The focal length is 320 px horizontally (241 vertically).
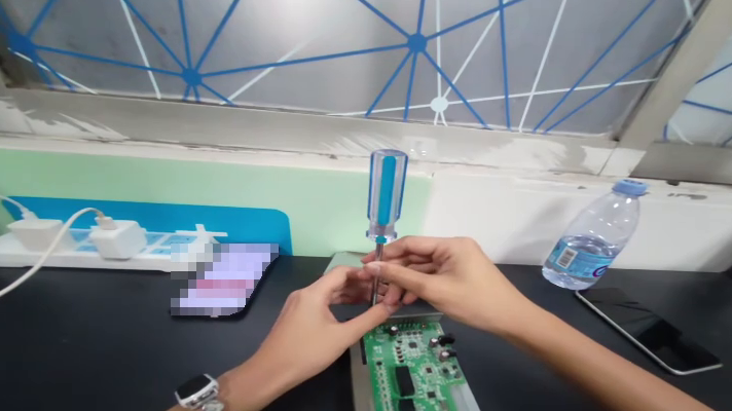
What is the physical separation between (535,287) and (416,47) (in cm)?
44.4

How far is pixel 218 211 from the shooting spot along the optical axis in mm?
444

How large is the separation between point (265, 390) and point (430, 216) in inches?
12.80

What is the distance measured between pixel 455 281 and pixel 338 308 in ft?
0.507

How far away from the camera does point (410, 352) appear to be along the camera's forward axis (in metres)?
0.289

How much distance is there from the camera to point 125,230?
38.8cm

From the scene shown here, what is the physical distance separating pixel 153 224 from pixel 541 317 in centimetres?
48.7

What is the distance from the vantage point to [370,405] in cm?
22.0

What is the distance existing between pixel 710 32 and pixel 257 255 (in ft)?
2.147

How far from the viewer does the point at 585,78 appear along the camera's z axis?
42.3 centimetres

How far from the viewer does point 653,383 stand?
170 mm

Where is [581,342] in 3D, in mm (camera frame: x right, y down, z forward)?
(141, 118, 188)

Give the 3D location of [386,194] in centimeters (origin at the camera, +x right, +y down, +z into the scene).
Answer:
(1.4, -0.9, 21.2)

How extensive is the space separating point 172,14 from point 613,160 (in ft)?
1.986

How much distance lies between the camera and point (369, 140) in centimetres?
46.2

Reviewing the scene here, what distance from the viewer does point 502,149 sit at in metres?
0.464

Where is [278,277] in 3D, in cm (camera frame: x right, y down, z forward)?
(-11.6, 13.1, 43.3)

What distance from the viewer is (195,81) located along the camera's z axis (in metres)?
0.434
